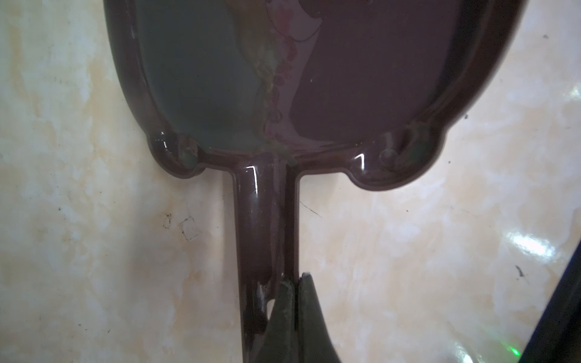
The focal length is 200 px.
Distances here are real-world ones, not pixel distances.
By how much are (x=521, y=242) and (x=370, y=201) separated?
90 millimetres

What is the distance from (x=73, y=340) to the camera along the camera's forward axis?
0.499ft

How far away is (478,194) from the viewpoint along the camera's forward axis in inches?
4.55

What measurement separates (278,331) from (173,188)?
0.333 feet

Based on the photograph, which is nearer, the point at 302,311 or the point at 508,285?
the point at 302,311

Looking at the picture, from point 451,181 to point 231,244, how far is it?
136 mm

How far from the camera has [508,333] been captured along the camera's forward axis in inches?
5.21

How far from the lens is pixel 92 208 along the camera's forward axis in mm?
133

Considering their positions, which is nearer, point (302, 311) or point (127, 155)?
point (302, 311)

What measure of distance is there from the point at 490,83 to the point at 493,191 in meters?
0.06

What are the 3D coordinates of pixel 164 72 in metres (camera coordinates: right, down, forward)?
(-0.071, -0.052, 0.112)

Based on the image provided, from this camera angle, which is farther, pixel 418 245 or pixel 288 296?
pixel 418 245

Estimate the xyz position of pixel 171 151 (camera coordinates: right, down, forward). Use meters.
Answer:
(-0.071, -0.012, 0.118)

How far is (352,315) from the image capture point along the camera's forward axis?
5.25 inches

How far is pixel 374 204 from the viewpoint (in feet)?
0.40

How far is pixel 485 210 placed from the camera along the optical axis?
117 mm

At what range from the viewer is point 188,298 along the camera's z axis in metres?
0.14

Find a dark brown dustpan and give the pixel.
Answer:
(345, 78)
